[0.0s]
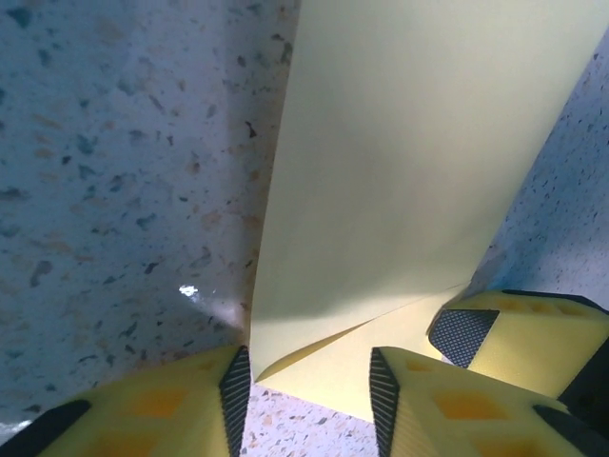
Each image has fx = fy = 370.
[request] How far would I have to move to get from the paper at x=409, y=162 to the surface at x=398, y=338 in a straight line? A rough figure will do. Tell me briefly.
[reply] roughly 7 cm
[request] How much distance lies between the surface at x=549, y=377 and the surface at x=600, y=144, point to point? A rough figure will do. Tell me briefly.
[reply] I get 10 cm.
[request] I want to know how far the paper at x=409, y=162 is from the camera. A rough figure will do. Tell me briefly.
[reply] 10 cm, roughly.
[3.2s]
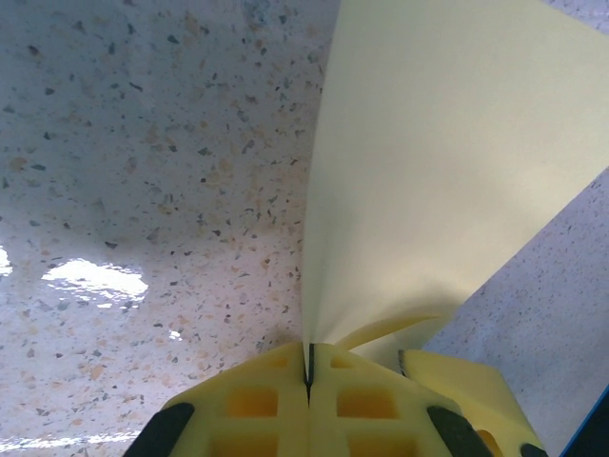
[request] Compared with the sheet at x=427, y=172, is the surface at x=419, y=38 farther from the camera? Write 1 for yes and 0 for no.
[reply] 0
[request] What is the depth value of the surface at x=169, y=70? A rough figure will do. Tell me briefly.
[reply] Around 10 cm.
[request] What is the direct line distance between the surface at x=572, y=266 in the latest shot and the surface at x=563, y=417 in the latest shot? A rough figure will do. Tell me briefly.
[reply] Roughly 29 cm.
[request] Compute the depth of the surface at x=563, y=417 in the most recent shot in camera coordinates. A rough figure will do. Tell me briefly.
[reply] The surface at x=563, y=417 in the most recent shot sits about 45 cm away.
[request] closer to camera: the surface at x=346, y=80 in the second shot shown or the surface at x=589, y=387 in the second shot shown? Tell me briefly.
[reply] It looks like the surface at x=346, y=80 in the second shot shown is nearer.
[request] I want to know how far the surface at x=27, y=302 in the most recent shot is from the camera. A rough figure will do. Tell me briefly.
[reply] Around 10 cm.
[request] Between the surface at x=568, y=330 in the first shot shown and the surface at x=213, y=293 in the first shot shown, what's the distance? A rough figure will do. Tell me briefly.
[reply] It's about 13 cm.
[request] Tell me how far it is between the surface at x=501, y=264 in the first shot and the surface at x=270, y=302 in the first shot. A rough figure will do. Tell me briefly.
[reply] Close to 11 cm.
